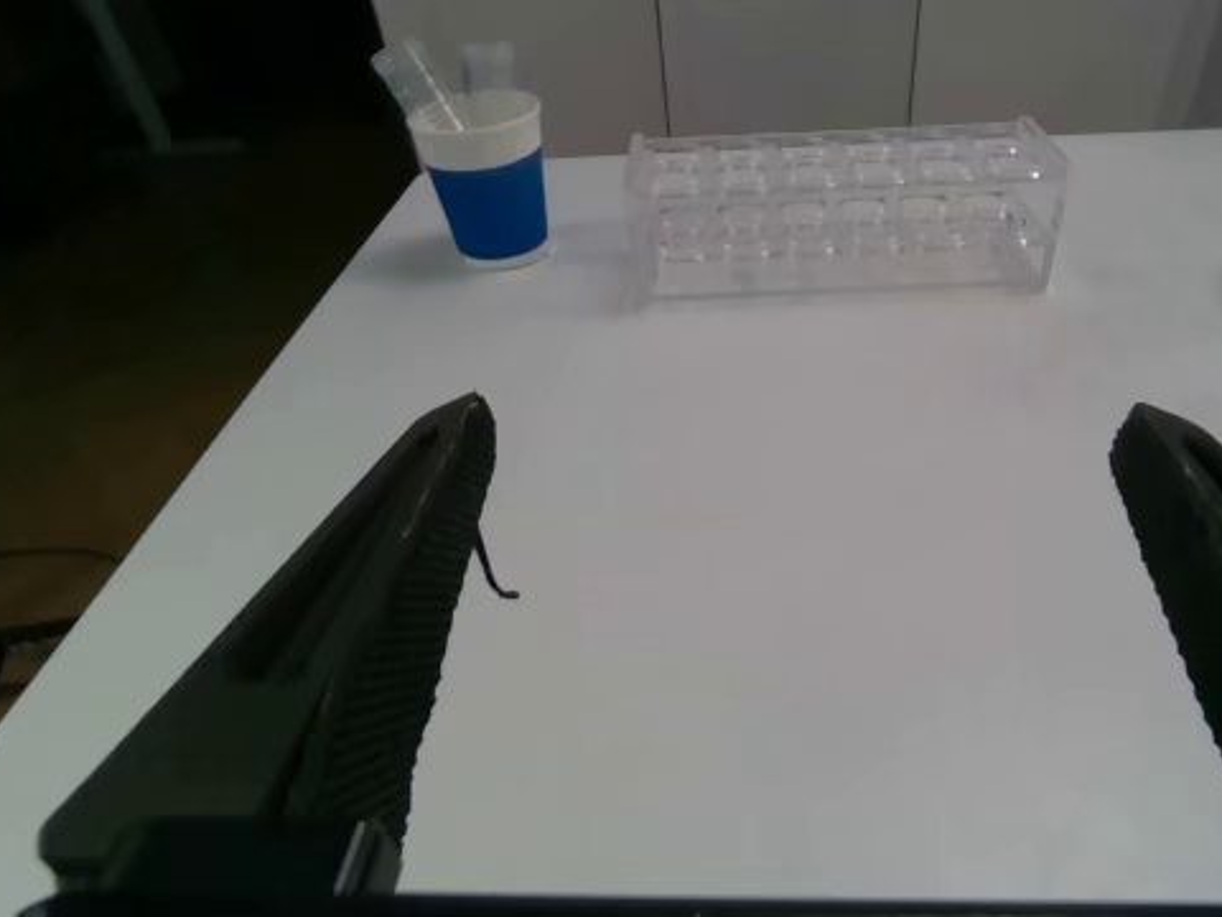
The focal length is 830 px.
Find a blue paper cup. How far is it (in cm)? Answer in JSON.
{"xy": [482, 161], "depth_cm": 47.4}
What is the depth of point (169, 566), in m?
0.342
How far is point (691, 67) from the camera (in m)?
1.274
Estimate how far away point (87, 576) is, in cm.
141.8
